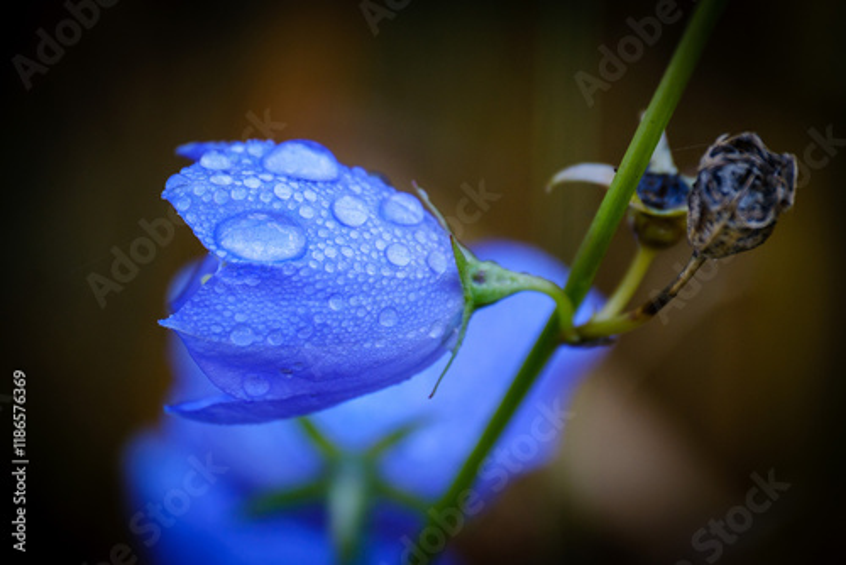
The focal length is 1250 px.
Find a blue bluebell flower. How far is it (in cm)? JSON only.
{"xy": [308, 279], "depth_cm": 7.5}
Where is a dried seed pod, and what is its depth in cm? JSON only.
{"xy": [738, 195], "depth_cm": 7.1}
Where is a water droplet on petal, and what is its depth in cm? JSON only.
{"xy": [261, 237], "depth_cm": 7.4}
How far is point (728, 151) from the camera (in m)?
0.07
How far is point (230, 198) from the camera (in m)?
0.07
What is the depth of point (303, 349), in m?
0.07
